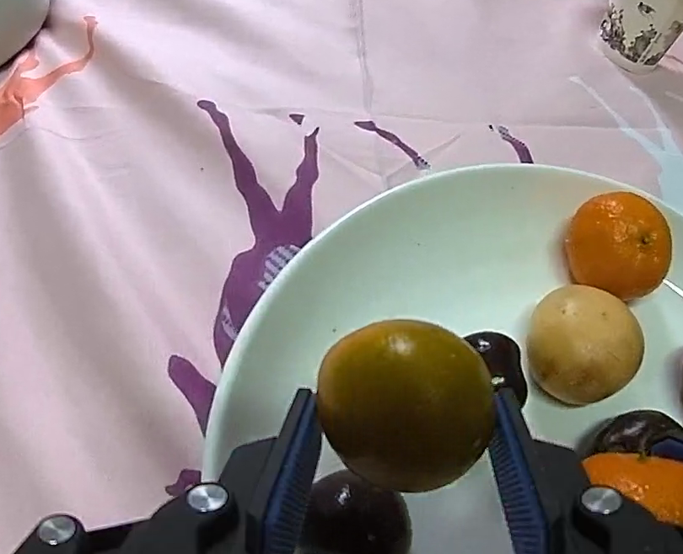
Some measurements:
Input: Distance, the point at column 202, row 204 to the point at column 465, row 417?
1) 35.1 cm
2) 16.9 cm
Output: 2
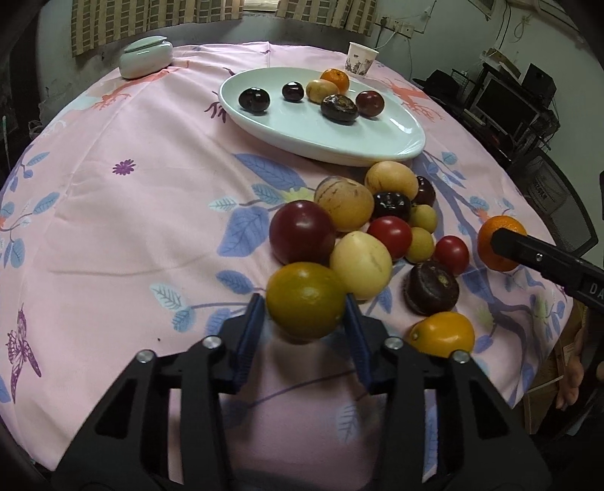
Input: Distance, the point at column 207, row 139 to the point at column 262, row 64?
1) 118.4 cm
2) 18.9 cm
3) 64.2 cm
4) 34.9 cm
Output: 4
